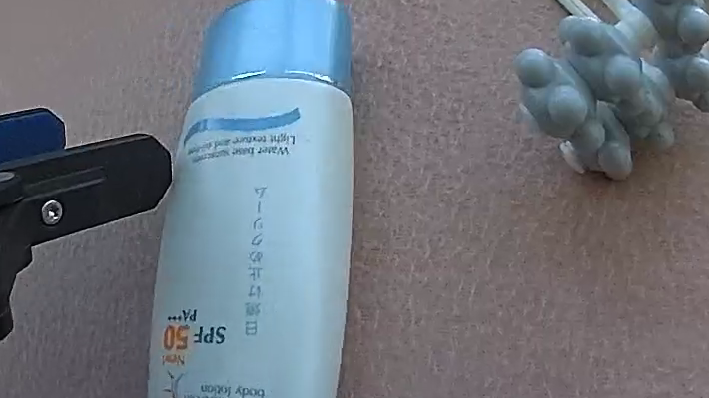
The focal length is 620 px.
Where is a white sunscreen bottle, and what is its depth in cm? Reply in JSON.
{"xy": [251, 286], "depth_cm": 12.9}
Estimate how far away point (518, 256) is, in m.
0.14
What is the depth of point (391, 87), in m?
0.16
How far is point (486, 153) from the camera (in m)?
0.15
